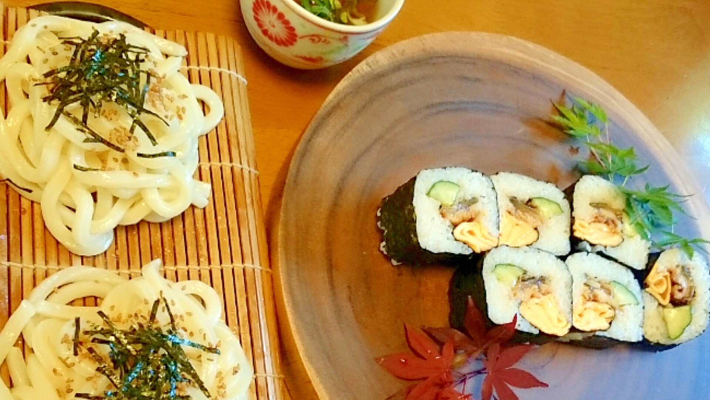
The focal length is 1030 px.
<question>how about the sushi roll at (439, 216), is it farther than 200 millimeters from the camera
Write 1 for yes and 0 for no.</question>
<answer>1</answer>
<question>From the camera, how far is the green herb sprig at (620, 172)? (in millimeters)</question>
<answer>Depth: 566 millimeters.</answer>
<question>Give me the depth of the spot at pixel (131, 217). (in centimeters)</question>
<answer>It's about 46.2 centimeters away.</answer>
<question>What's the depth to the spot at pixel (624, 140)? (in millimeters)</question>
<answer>Roughly 588 millimeters.</answer>
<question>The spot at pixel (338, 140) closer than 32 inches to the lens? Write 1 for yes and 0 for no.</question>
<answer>1</answer>
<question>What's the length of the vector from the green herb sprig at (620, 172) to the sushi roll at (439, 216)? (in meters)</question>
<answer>Around 0.112 meters, point to point.</answer>
